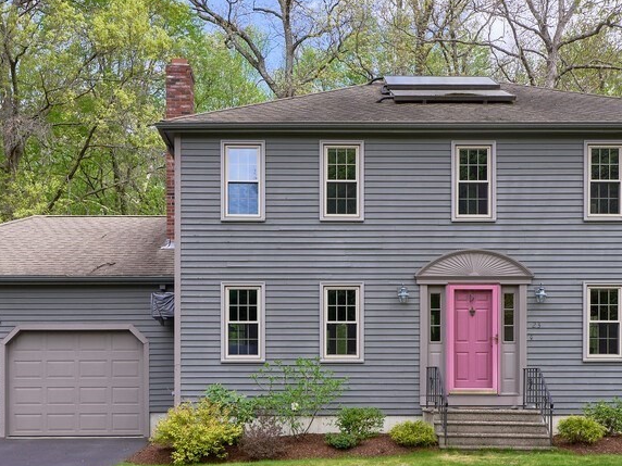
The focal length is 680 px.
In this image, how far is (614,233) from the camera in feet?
43.3

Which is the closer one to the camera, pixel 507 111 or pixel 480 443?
pixel 480 443

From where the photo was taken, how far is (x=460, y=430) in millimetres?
11915

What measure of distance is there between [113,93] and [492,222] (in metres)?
13.9

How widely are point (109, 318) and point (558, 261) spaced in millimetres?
8897

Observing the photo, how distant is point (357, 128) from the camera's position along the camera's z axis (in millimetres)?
13005

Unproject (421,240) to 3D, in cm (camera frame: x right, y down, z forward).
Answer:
(212, 15, 1316)

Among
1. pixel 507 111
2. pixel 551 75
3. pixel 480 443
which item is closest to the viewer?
pixel 480 443

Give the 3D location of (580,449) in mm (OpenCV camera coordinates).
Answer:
(4619, 3723, 11741)

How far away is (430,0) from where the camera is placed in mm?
20726

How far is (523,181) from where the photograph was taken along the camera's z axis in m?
13.2

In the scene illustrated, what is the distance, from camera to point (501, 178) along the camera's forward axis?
1325cm

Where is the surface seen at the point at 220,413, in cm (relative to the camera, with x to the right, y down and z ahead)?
(-162, 322, 1200)

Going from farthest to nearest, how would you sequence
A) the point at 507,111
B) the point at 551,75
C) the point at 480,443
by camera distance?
the point at 551,75 → the point at 507,111 → the point at 480,443

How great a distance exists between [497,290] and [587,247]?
1955 mm

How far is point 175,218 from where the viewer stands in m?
13.0

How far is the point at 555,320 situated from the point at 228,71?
18795 millimetres

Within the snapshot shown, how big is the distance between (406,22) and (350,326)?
42.1 feet

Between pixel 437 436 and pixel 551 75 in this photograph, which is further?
pixel 551 75

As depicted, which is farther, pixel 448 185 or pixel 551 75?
pixel 551 75

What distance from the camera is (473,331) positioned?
12984mm

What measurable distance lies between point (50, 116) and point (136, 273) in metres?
11.9

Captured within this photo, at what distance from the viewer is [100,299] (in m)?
13.6
